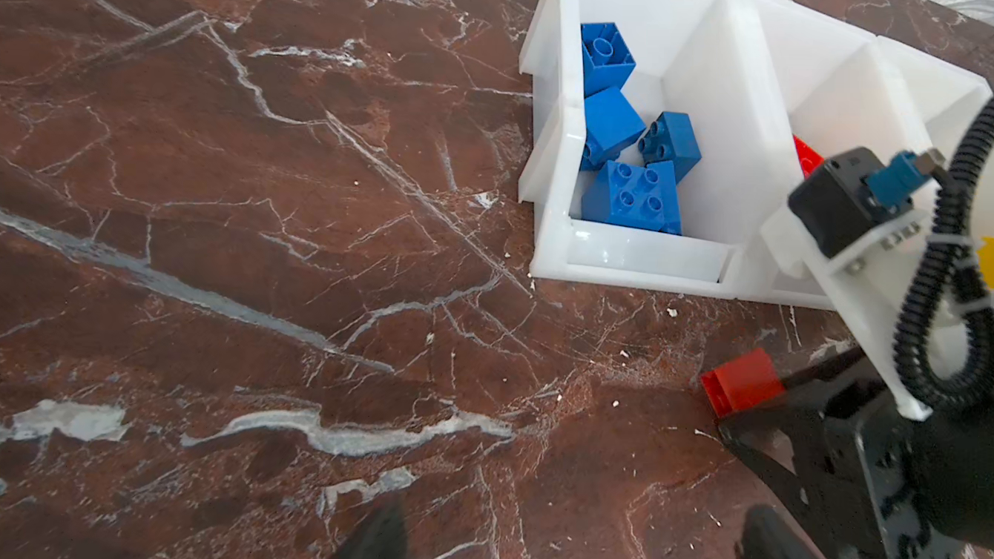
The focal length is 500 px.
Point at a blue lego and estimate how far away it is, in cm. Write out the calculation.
Pixel: (671, 143)
Edge pixels: (651, 124), (695, 164)
Span in the image = √((695 − 651)² + (164 − 124)²) = 59 px
Actual span ≈ 3.6 cm
Depth = focal length × actual span ÷ span in the image = 500 × 3.6 ÷ 59 = 30.5 cm
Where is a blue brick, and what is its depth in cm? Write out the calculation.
Pixel: (601, 44)
Edge pixels: (606, 22), (610, 87)
Span in the image = √((610 − 606)² + (87 − 22)²) = 65 px
Actual span ≈ 4.0 cm
Depth = focal length × actual span ÷ span in the image = 500 × 4.0 ÷ 65 = 30.8 cm
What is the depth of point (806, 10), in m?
0.33
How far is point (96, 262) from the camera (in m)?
0.20
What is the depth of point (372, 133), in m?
0.27
